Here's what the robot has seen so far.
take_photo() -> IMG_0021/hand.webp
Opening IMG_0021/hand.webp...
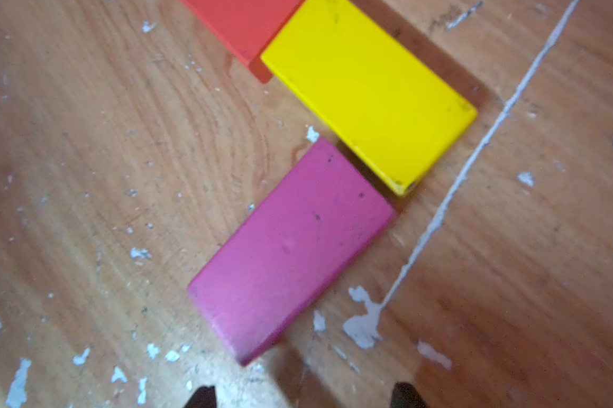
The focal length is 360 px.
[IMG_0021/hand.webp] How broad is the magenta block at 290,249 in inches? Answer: 1.2 inches.
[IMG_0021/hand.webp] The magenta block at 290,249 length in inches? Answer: 2.4 inches.
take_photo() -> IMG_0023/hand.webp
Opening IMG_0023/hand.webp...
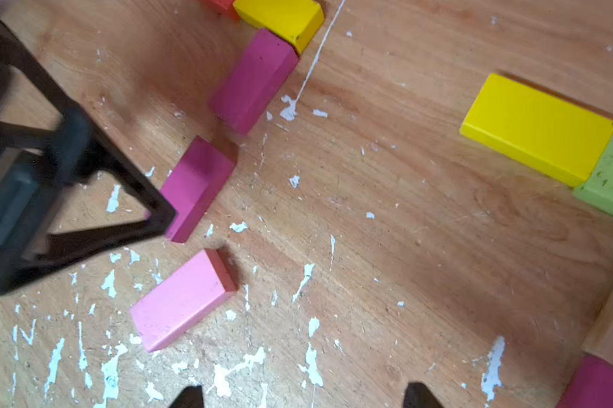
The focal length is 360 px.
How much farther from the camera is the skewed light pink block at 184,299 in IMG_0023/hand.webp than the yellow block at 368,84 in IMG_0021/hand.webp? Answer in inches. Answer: 4.5 inches.
